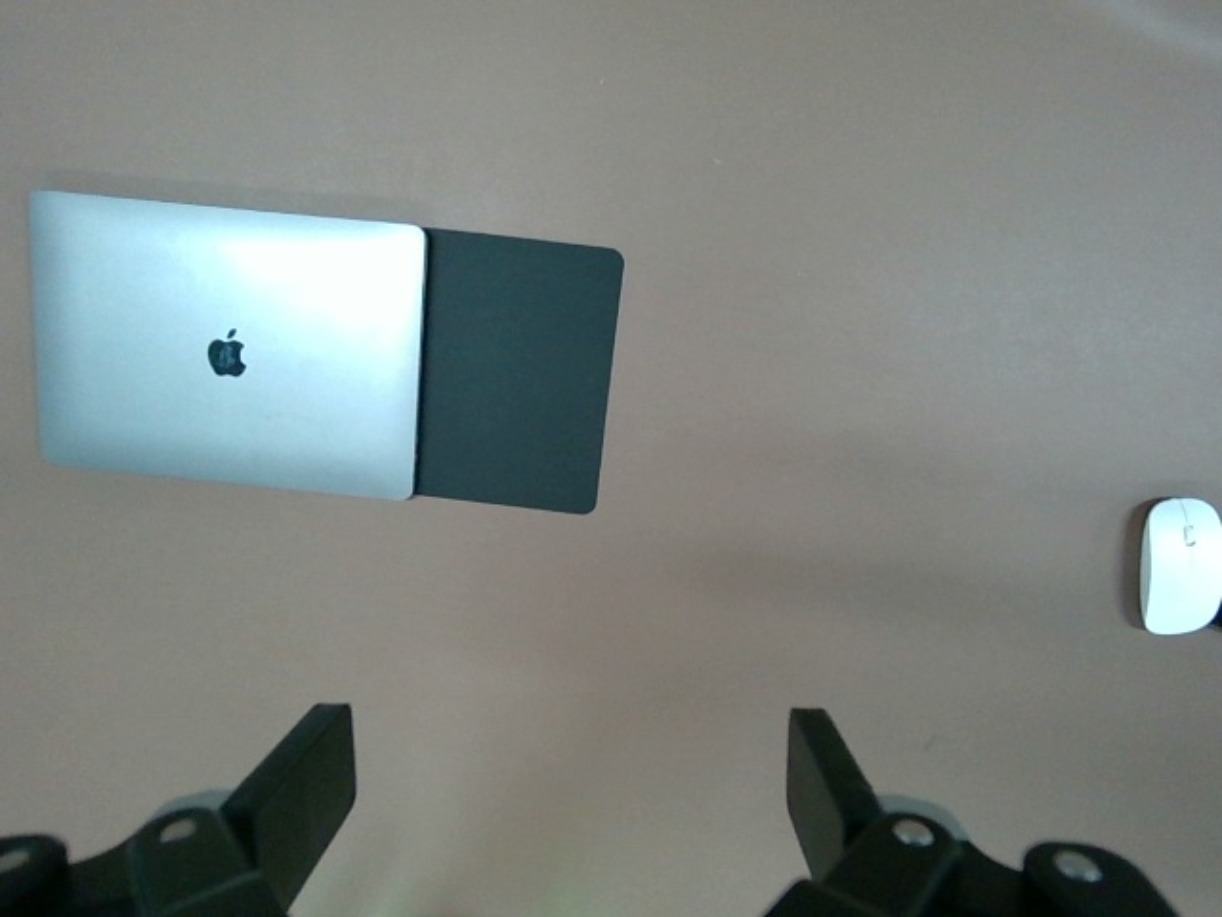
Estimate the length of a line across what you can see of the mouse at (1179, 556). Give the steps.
Actual size: about 11.0 cm
Edges: (1179, 497), (1179, 633)
Size in pixels = 633 - 497 = 136 px
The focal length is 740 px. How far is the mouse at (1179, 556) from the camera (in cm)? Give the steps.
Distance from the camera = focal length * actual size / size in pixels = 740 * 11.0 / 136 = 59.9 cm
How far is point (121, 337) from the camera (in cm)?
57.1
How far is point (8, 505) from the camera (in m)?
0.608
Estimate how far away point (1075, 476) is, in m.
0.586
